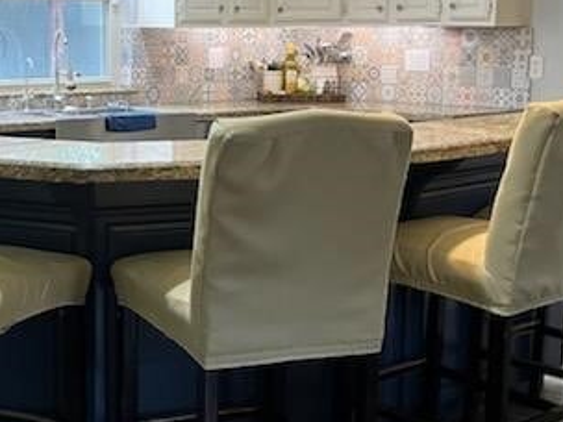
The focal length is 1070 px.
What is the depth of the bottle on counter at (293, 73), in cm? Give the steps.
Endpoints: (292, 44), (292, 96)
True span ≈ 32.9 cm
Span in the image = 96 - 44 = 52 px
Depth = focal length · true span / span in the image = 1070 · 32.9 / 52 = 677.0 cm
